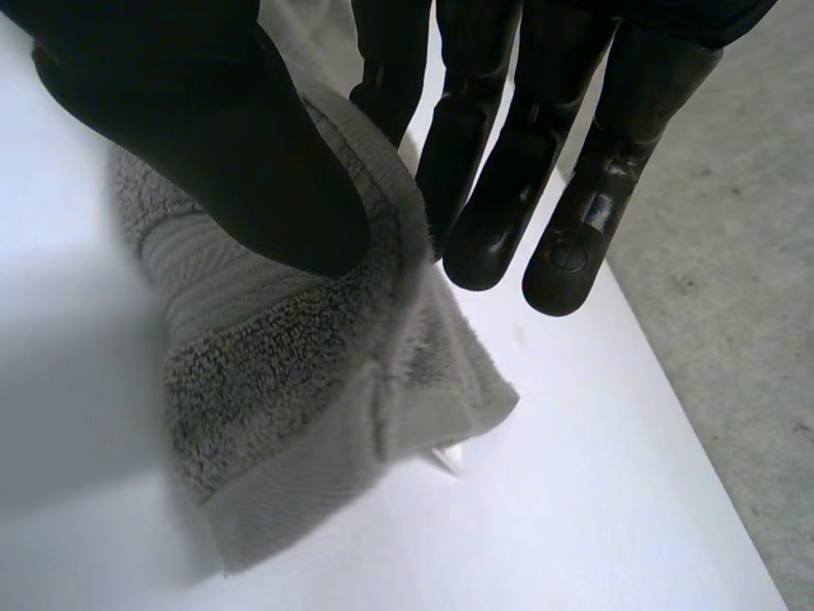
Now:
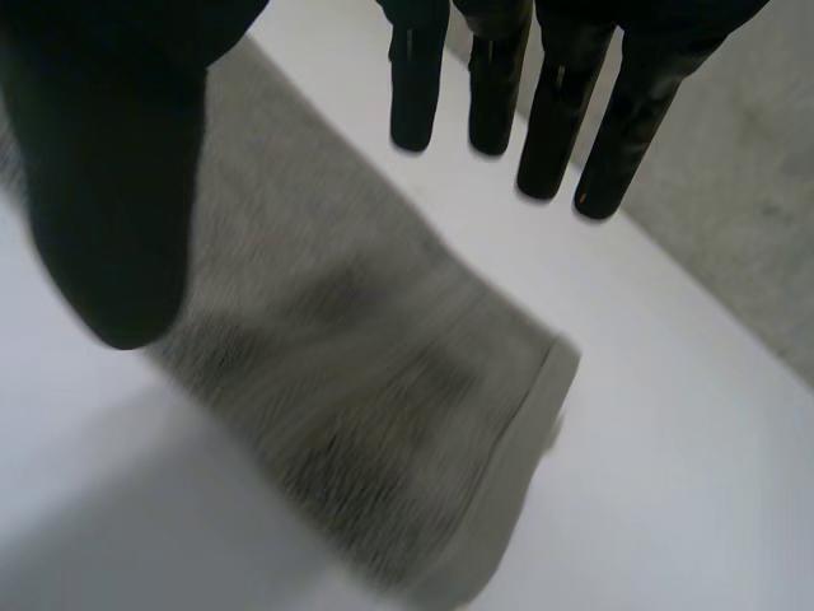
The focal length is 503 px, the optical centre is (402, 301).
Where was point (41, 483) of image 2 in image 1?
[181, 592]
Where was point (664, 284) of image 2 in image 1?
[685, 461]
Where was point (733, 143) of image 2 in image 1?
[788, 355]
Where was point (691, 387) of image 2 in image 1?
[691, 582]
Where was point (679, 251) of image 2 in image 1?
[704, 428]
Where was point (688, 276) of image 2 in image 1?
[705, 455]
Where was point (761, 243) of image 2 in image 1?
[783, 453]
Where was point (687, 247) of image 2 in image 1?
[712, 428]
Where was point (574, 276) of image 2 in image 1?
[619, 443]
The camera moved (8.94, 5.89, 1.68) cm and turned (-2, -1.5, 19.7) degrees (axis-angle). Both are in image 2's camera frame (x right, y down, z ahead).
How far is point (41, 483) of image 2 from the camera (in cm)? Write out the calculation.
Match in image 1: (181, 592)
Lens distortion: small
Without the rotation = (181, 592) rotated by (2, 1.5, -19.7) degrees = (305, 620)
Parallax in x = 305 − 41 = 264 px
Pixels from centre = 305 − 402 = -97 px
Depth = (focal length × move right − pixels from centre × move ahead) / parallax = (503 × 8.94 − (-97) × 1.68) / 264 = (4496.82 − (-162.96)) / 264 = 4659.78 / 264 = 17.7 cm
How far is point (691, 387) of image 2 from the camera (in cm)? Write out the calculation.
Match in image 1: (691, 582)
Lens distortion: small
Without the rotation = (691, 582) rotated by (2, 1.5, -19.7) degrees = (780, 449)
Parallax in x = 780 − 691 = 89 px
Pixels from centre = 780 − 402 = 378 px
Depth = (focal length × move right − pixels from centre × move ahead) / parallax = (503 × 8.94 − 378 × 1.68) / 89 = (4496.82 − 635.04) / 89 = 3861.78 / 89 = 43.4 cm
